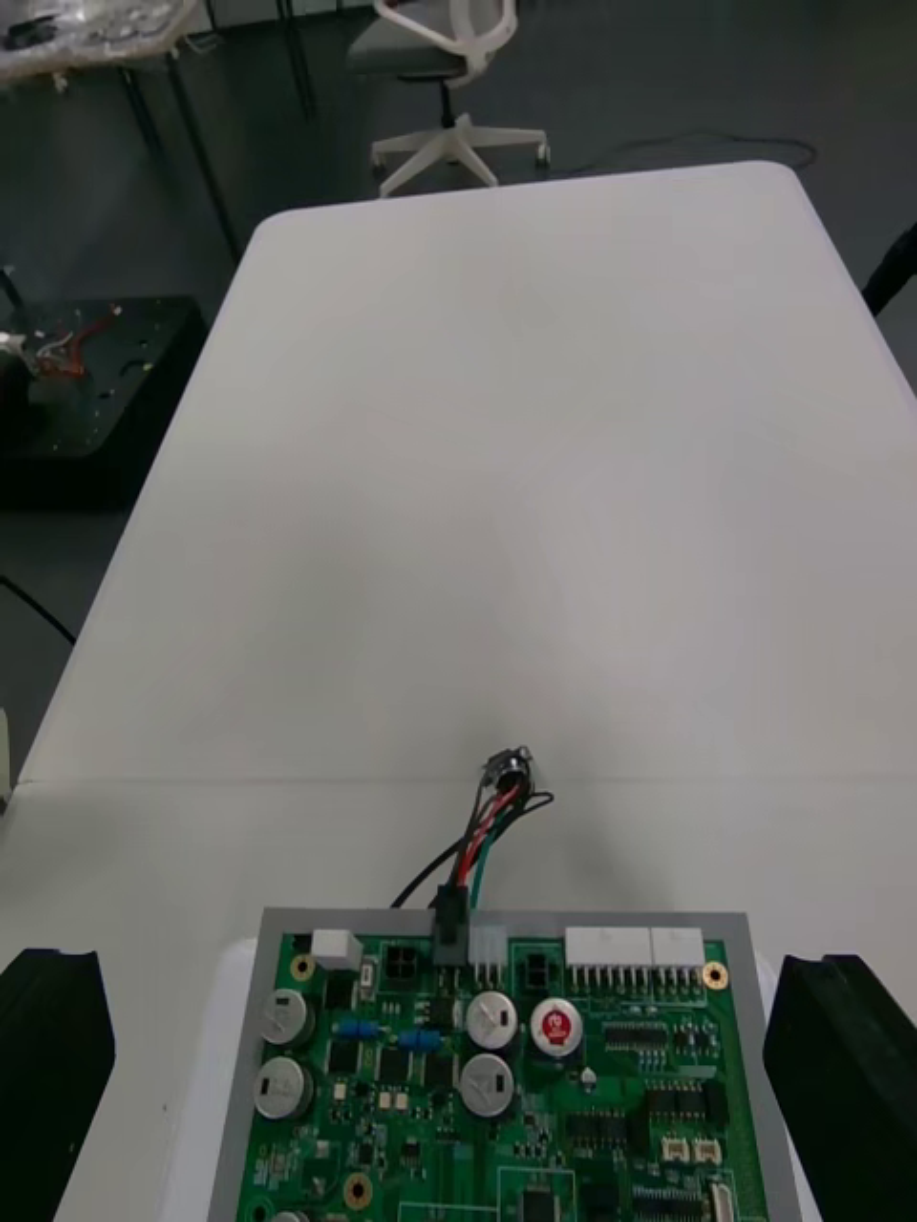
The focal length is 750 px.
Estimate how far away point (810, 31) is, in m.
3.164
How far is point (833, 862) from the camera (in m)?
0.436
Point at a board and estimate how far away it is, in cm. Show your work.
Position in the image: (654, 1096)
Edge pixels: (308, 1077), (744, 1077)
Span in the image = 744 - 308 = 436 px
True span ≈ 15.3 cm
Depth = focal length × true span / span in the image = 750 × 15.3 / 436 = 26.3 cm
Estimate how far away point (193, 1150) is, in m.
0.346
